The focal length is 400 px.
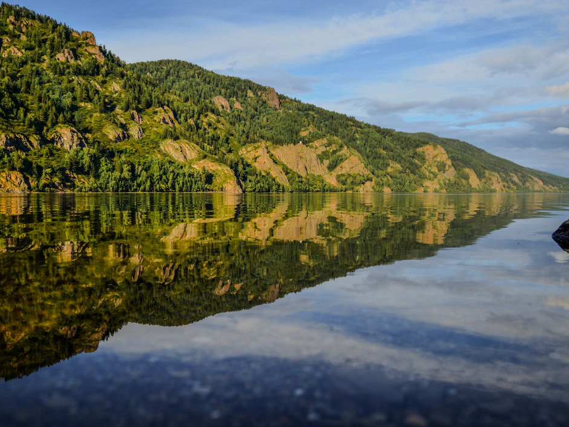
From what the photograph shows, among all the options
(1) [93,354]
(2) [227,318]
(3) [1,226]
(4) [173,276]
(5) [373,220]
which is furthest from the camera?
(5) [373,220]

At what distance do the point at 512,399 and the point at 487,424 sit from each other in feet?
3.64

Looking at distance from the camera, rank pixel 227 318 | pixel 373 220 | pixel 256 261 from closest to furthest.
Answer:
pixel 227 318 < pixel 256 261 < pixel 373 220

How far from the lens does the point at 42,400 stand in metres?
7.53

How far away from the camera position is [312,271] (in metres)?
18.7

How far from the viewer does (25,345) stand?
10.2m

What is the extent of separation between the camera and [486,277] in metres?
17.3

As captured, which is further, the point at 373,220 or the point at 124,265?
the point at 373,220

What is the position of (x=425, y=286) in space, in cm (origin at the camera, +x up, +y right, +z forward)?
(-289, 558, 1572)

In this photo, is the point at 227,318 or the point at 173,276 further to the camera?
the point at 173,276

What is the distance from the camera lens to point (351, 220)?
4727 cm

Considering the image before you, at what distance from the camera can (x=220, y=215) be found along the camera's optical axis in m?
54.3

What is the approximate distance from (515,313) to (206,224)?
31687 millimetres

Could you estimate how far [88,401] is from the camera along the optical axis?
743 centimetres

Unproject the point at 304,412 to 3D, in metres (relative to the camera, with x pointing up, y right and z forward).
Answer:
(-3.43, 0.35, 6.98)

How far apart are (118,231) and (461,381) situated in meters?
29.7

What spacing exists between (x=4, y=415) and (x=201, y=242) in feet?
65.2

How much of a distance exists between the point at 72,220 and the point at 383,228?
3204 centimetres

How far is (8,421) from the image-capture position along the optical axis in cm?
693

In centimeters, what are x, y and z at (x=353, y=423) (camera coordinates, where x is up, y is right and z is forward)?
(-347, 115, 668)

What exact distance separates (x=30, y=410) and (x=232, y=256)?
49.4ft

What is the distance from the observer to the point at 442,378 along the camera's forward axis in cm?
815

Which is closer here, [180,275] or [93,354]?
[93,354]
